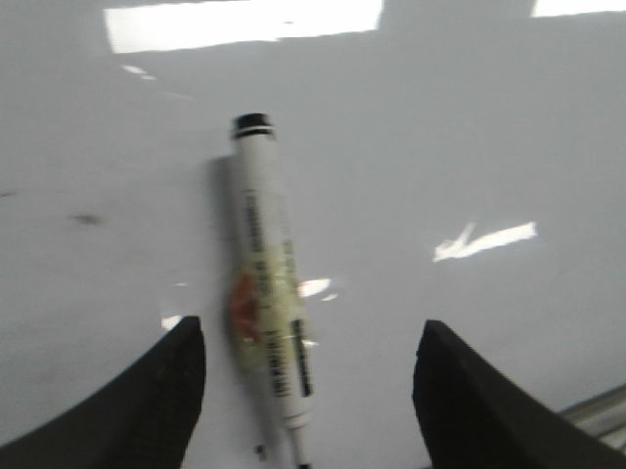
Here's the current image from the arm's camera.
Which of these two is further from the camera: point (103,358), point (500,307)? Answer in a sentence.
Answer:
Comparing how far point (103,358) and point (500,307) are from the camera, the farther is point (500,307).
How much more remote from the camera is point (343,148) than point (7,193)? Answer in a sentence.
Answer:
Subtracting the depth of point (7,193) from that of point (343,148) gives 0.048 m.
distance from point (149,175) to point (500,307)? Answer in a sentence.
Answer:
distance from point (149,175) to point (500,307) is roughly 0.177 m
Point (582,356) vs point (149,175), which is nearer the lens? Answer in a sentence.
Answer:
Looking at point (582,356) and point (149,175), the camera sits closer to point (149,175).
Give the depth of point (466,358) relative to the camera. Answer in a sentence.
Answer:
From where the picture was taken, point (466,358) is about 0.095 m away.
